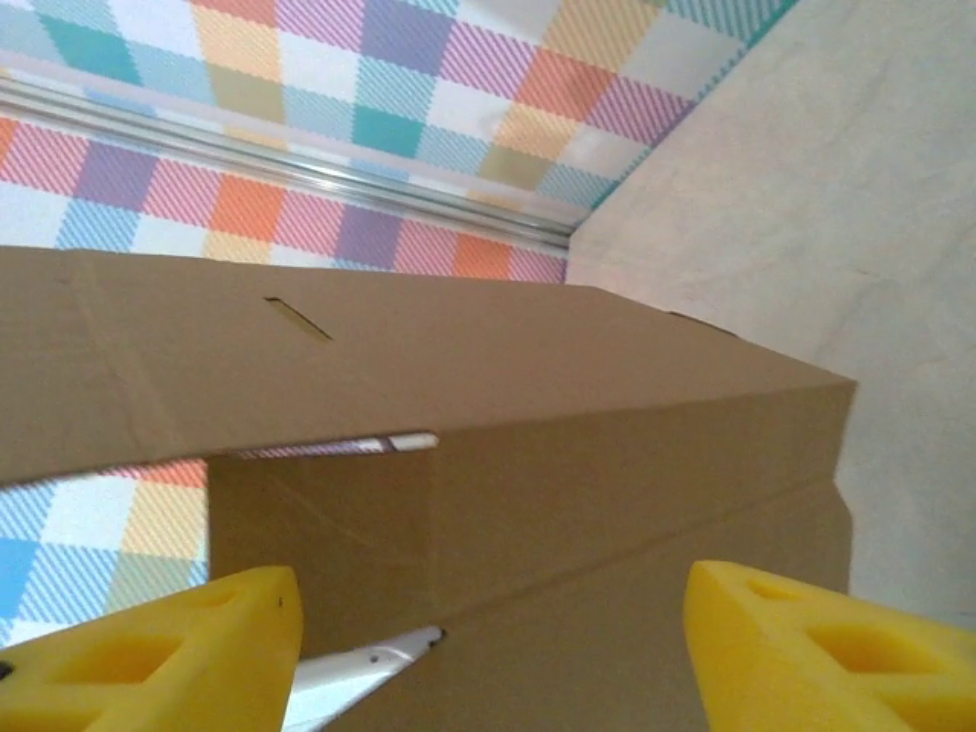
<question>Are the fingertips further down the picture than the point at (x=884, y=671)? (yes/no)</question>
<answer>no</answer>
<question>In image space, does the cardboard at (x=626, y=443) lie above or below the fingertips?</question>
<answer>above</answer>
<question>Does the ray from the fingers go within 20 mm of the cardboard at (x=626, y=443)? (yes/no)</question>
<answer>no</answer>
